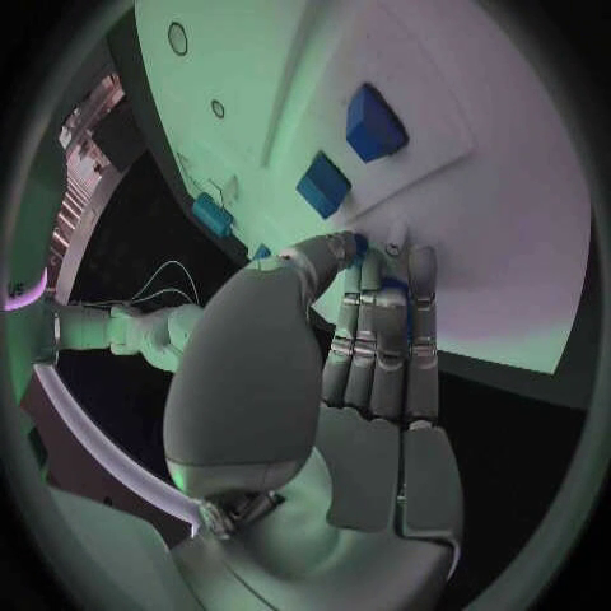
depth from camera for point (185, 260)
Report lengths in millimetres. Seen from the camera, point (185, 260) lies at a depth of 534 millimetres.
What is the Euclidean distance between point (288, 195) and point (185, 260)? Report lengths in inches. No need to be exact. The Euclidean distance from point (288, 195) to point (185, 260) measures 24 inches.
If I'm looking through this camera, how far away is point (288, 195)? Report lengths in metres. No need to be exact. Measured from the camera, point (288, 195) is 0.12 metres away.
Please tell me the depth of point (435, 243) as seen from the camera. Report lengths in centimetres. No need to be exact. The estimated depth of point (435, 243) from the camera is 8 centimetres.
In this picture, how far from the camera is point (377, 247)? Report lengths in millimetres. The z-distance from the camera to point (377, 247) is 110 millimetres.
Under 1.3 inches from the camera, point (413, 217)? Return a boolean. false
